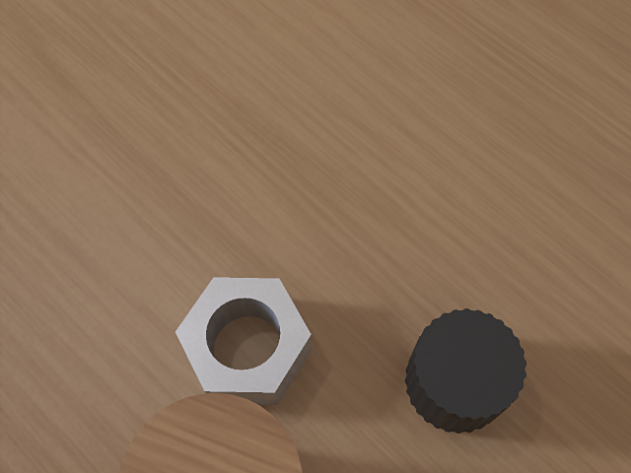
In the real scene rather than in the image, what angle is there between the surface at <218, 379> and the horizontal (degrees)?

~0°.

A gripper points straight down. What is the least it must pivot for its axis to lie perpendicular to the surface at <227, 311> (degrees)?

~90°.

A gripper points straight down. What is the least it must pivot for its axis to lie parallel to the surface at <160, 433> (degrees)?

~90°.

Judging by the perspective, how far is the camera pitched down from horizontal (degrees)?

~66°.

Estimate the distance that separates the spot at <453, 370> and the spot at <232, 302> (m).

~0.075 m.

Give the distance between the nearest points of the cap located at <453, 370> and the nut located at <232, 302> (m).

~0.033 m.

